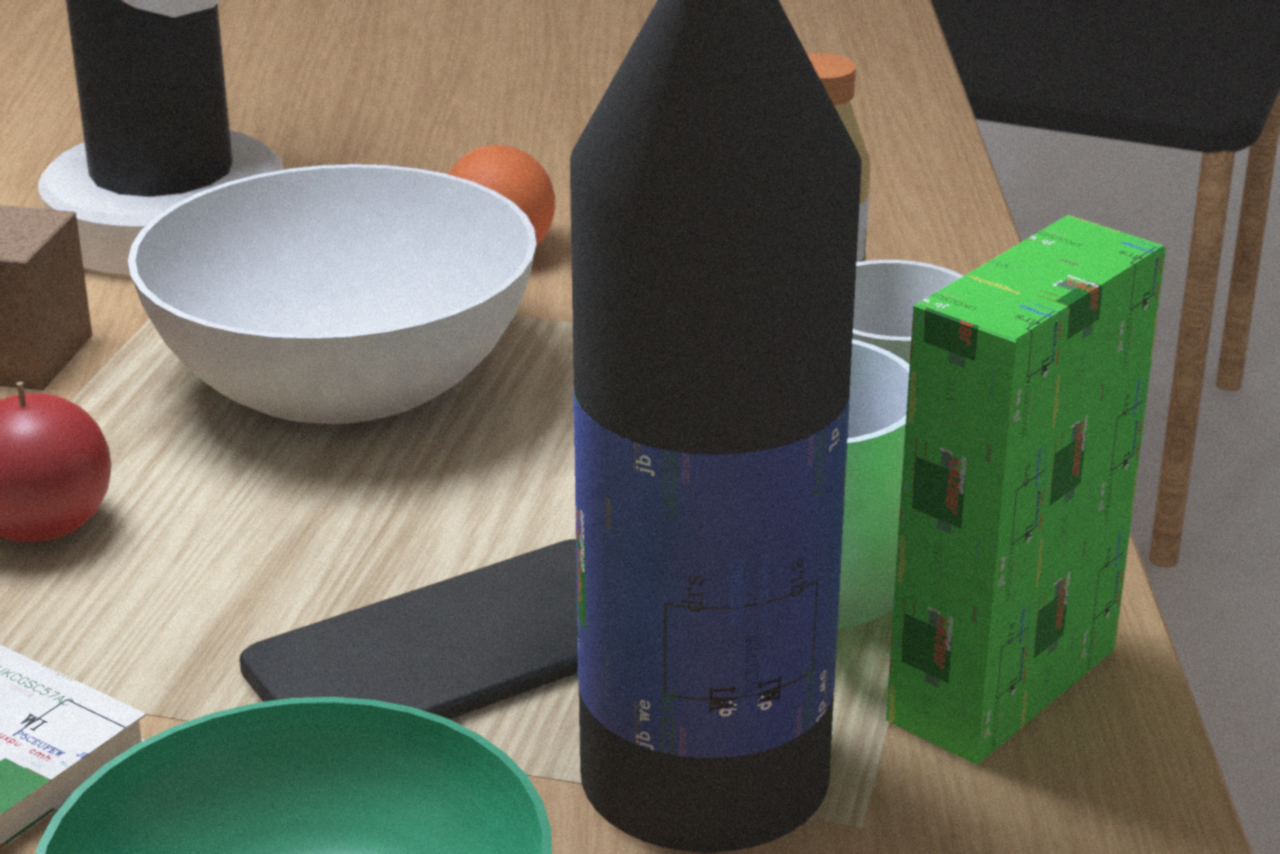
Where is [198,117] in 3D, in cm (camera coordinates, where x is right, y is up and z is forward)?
(-22.1, 15.5, 113.8)

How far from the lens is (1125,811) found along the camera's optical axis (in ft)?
2.569

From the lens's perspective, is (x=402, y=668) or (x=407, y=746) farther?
(x=402, y=668)

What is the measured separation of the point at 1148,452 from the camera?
239.0cm

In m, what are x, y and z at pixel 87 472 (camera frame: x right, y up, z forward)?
(-0.221, -0.018, 0.910)

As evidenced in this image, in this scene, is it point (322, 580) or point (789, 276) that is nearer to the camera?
point (789, 276)

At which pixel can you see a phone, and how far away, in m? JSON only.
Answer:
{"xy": [436, 641], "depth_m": 0.856}

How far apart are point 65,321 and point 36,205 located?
0.188 meters

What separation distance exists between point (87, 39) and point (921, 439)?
542 mm

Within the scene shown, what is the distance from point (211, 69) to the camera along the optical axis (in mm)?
1137

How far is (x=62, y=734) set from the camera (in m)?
0.797

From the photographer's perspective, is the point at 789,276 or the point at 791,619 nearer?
the point at 789,276

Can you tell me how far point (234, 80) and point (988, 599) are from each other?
76.1cm

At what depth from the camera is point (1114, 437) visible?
80.0 cm

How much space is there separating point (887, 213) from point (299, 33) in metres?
0.446

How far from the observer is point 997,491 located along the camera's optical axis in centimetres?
74.8

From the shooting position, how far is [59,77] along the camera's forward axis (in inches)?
54.57

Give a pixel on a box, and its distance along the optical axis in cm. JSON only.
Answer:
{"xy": [1019, 481], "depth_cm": 75.4}

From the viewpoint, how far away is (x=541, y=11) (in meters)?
1.489
